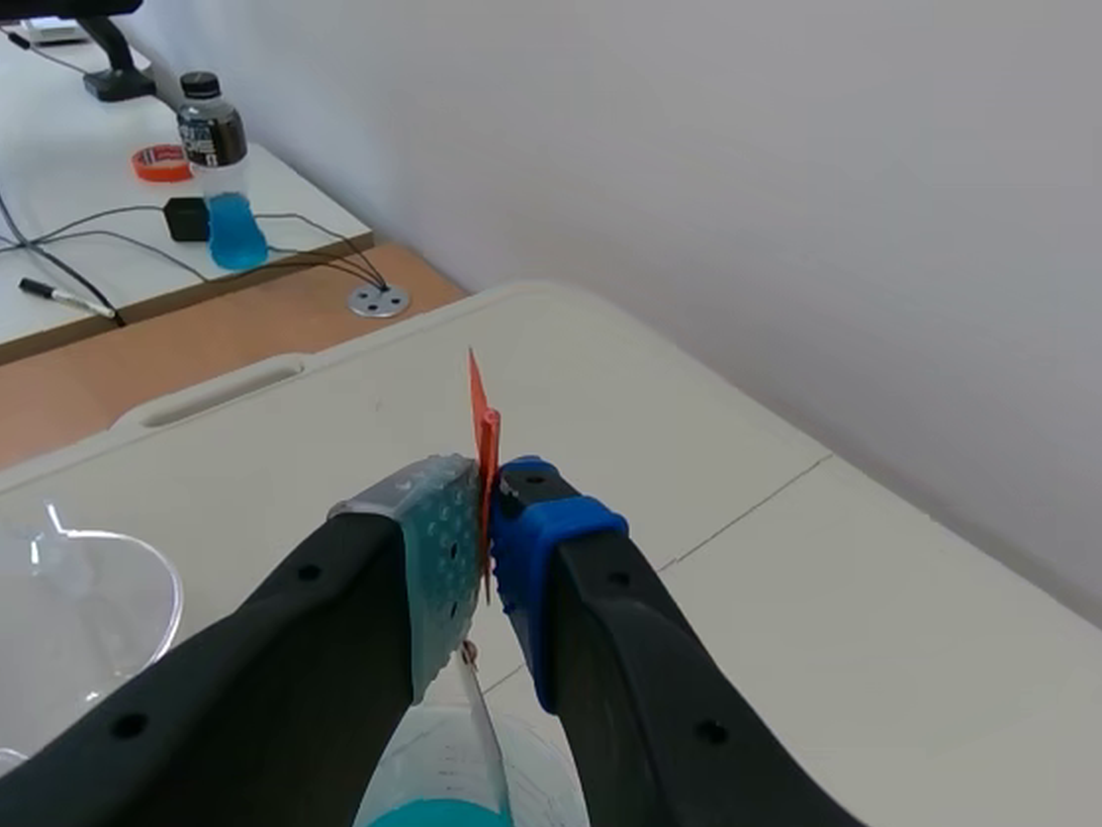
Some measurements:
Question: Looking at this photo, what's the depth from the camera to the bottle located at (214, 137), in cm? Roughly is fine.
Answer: roughly 86 cm

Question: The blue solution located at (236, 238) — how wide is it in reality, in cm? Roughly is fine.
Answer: roughly 6 cm

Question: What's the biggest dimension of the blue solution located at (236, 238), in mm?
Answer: roughly 90 mm

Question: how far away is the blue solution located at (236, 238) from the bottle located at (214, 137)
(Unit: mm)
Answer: roughly 135 mm

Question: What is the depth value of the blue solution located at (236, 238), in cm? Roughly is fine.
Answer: roughly 96 cm

